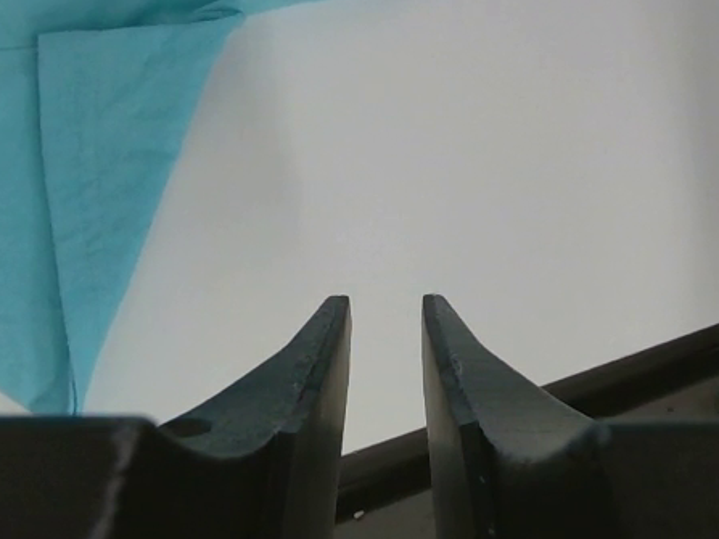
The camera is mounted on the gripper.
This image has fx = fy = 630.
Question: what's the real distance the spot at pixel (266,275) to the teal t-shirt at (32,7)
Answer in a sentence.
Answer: The distance of the spot at pixel (266,275) from the teal t-shirt at (32,7) is about 142 mm.

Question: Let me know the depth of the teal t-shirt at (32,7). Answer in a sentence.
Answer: The depth at the teal t-shirt at (32,7) is 238 mm.

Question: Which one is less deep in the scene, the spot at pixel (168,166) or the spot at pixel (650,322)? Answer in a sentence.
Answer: Out of the spot at pixel (168,166) and the spot at pixel (650,322), closest to the camera is the spot at pixel (168,166).

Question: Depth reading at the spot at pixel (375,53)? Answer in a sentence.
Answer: In camera coordinates, the spot at pixel (375,53) has a depth of 281 mm.

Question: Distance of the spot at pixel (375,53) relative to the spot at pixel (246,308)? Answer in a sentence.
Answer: The direct distance between the spot at pixel (246,308) and the spot at pixel (375,53) works out to 130 mm.

